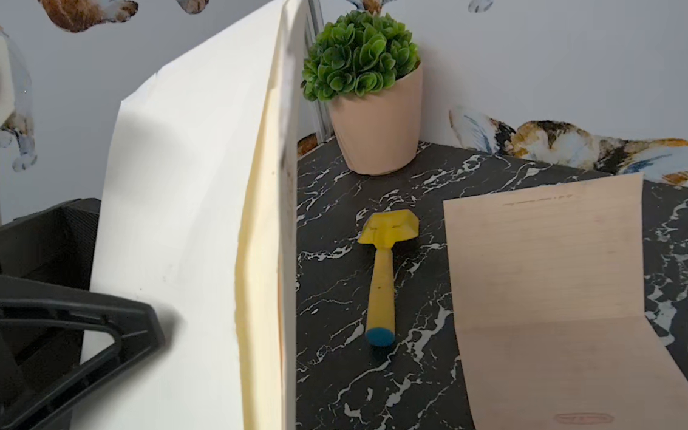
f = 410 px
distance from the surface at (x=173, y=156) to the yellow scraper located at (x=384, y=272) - 0.278 m.
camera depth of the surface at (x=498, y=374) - 0.319 m.
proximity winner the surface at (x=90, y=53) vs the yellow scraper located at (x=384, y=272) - The yellow scraper located at (x=384, y=272).
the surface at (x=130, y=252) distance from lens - 0.145 m.
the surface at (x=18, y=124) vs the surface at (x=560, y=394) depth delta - 0.190 m.
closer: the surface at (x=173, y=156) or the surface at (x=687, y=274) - The surface at (x=173, y=156).
